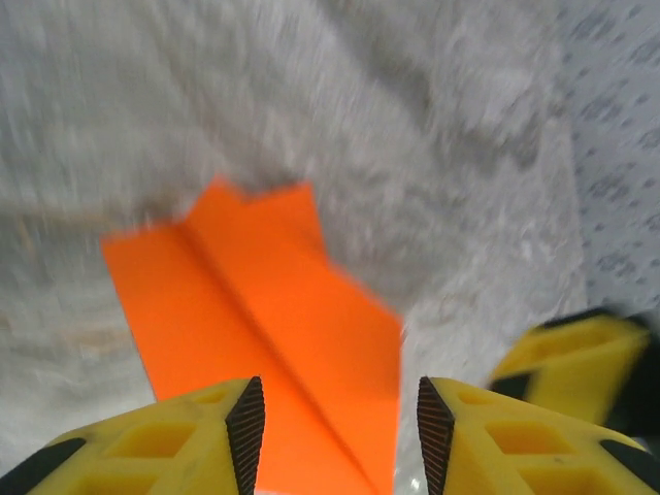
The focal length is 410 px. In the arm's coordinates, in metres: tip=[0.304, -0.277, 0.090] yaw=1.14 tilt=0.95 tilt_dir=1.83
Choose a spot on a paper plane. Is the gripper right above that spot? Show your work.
Paper plane: pixel (269, 330)
Going straight down, the gripper lands at: (182, 359)
Error right in the image ≈ 0.036 m
Error up in the image ≈ 0.008 m
Image right, in the arm's axes = (cos(yaw), sin(yaw)) = (cos(1.14), sin(1.14)) = (0.418, 0.909)
Image up, in the arm's axes = (-sin(yaw), cos(yaw)) = (-0.909, 0.418)
Move = error right × image right + error up × image up = 0.036 × (0.418, 0.909) + 0.008 × (-0.909, 0.418) = (0.008, 0.036) m
Goal = tip + move = (0.304, -0.277) + (0.008, 0.036) = (0.312, -0.241) m
Distance to move = √(0.008² + 0.036²) = 0.037 m
Lined up (within 0.02 m)? 0.037 ≥ 0.02, so no
